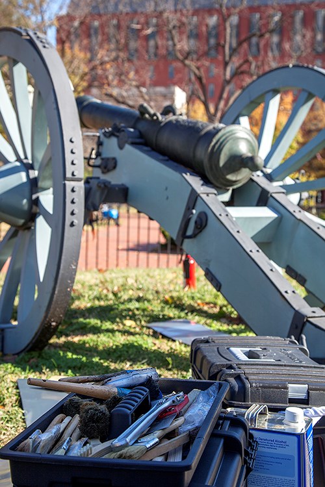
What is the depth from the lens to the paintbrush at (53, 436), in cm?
164.3
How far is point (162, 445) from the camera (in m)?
1.60
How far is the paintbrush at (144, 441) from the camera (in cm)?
154.7
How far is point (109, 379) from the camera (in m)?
2.11
